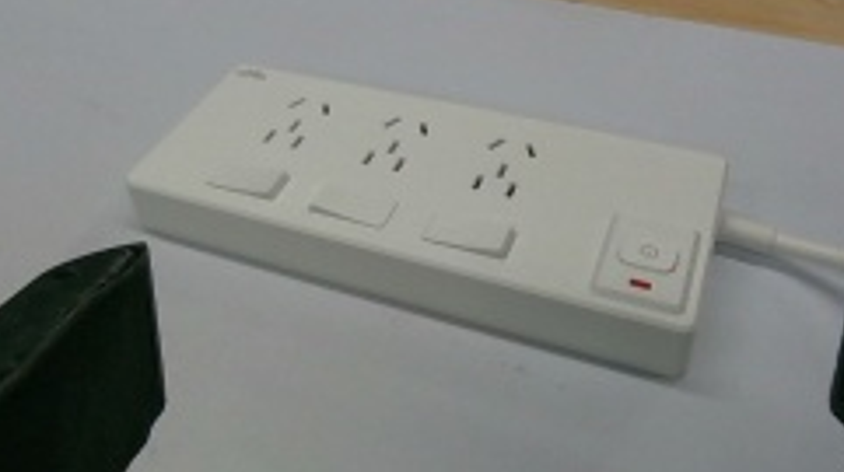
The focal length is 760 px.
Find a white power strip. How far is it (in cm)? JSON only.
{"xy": [523, 225], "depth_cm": 25.8}
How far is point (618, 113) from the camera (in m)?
0.34
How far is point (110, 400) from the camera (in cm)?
7.9
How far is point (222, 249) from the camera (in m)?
0.29
